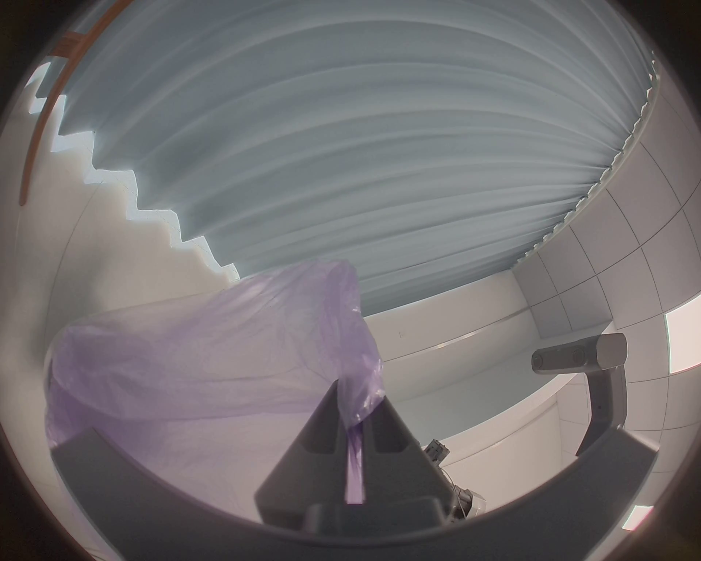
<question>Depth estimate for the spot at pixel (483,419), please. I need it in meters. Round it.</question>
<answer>1.37</answer>
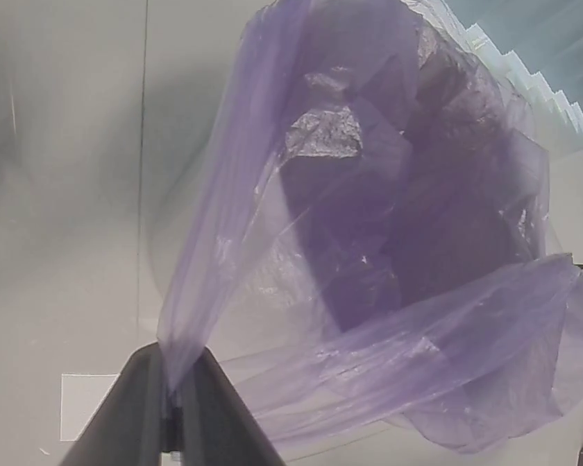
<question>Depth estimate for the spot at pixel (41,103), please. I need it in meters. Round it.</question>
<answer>0.28</answer>
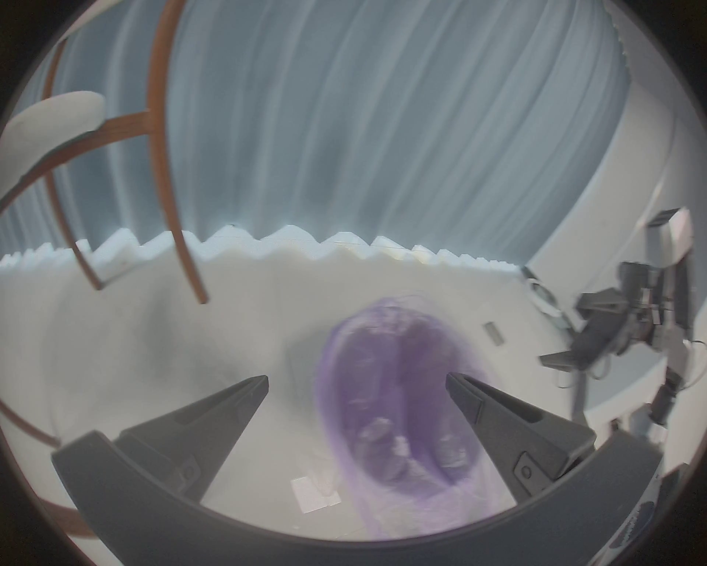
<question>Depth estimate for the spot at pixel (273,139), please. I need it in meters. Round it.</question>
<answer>0.35</answer>
